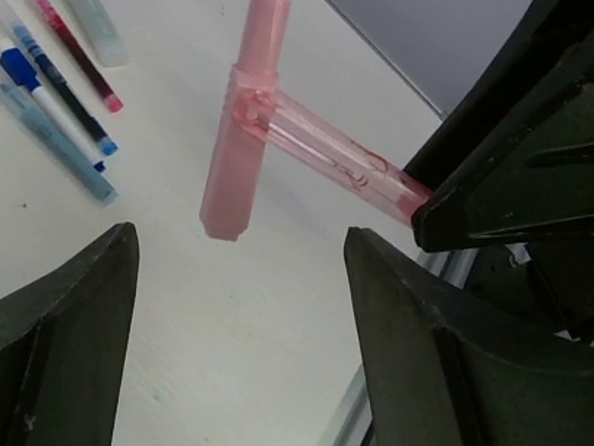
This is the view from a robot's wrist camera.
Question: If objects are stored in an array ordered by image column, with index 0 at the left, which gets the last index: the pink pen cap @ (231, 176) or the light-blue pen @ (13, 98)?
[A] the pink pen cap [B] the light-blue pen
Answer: A

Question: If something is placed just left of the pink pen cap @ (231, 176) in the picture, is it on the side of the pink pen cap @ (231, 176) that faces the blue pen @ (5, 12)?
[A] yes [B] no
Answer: A

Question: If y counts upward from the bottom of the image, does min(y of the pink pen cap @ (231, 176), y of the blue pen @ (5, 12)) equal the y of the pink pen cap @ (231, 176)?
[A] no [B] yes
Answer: B

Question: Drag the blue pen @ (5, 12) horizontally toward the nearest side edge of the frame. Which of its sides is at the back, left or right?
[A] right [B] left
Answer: A

